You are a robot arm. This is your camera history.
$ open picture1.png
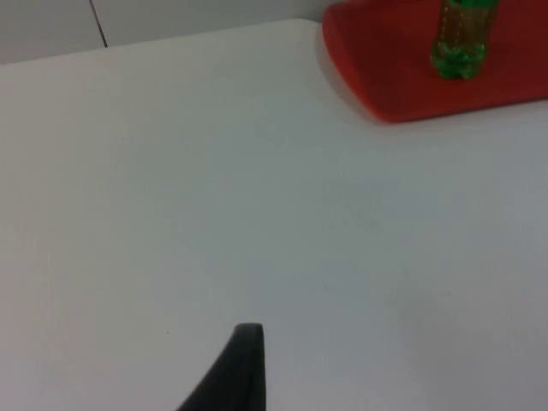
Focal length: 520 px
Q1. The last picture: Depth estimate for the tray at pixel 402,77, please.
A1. 650 mm.

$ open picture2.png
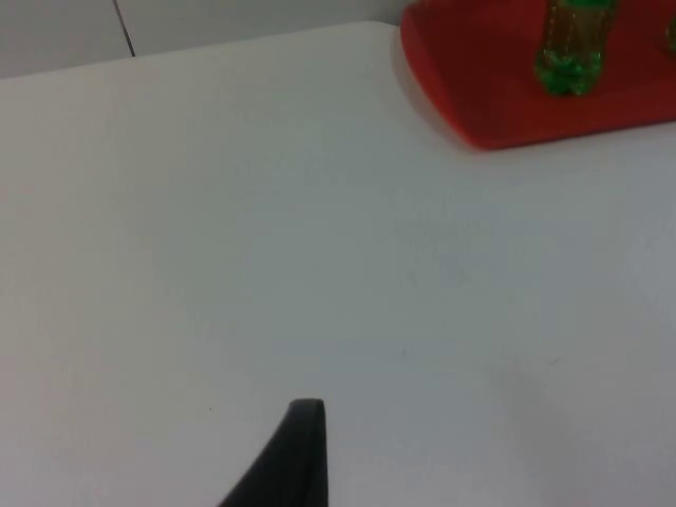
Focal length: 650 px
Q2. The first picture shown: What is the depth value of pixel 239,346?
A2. 103 mm.

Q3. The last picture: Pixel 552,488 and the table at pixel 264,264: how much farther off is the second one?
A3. 124 mm.

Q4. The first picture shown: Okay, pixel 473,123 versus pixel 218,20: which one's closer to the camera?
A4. Pixel 473,123.

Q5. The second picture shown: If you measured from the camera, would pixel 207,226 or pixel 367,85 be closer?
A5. Pixel 207,226.

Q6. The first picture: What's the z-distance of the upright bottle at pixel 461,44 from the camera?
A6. 604 mm.

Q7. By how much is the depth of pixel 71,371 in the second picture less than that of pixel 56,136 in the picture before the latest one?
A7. 145 mm.

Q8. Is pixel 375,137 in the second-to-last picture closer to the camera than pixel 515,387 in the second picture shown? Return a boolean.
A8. False

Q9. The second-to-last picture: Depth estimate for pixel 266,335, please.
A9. 440 mm.

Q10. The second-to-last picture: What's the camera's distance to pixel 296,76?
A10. 669 mm.

